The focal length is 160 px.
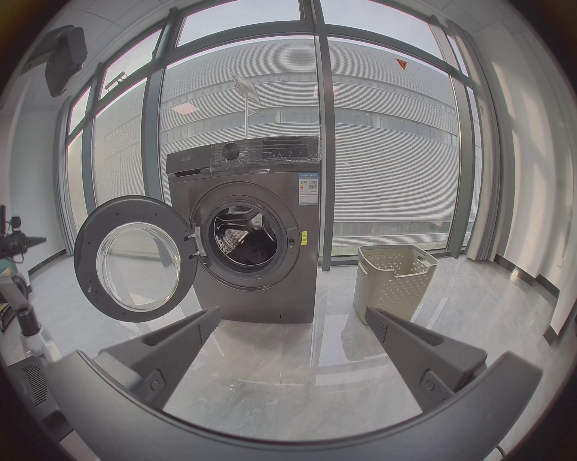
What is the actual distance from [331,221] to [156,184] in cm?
152.5

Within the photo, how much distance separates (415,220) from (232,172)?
1521 millimetres

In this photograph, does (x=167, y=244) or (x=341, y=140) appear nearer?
(x=167, y=244)

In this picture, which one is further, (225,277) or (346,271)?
(346,271)

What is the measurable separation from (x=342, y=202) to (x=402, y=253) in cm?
55.7

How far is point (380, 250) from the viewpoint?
792 millimetres

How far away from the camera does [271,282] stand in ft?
2.10

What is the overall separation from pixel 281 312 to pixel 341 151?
1073 millimetres

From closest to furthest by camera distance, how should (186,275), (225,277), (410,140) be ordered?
(186,275)
(225,277)
(410,140)

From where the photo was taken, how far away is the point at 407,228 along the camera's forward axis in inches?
48.16

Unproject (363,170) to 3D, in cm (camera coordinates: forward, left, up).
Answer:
(104.6, -54.7, 44.4)

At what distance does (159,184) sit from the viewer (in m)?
1.14

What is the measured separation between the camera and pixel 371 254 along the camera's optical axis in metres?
0.80

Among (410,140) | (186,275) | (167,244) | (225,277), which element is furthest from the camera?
(410,140)

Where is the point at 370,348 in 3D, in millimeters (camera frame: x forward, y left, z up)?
(546, -364, -533)

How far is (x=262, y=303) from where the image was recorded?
67.7 cm

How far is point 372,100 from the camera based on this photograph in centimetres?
85.5

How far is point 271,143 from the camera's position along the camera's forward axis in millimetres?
471

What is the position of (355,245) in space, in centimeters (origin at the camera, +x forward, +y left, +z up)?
(127.5, -57.1, -13.1)

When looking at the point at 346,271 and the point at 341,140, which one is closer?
the point at 341,140

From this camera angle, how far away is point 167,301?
0.45 m

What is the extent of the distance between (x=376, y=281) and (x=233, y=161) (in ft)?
2.37

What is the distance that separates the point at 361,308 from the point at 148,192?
1.77 meters
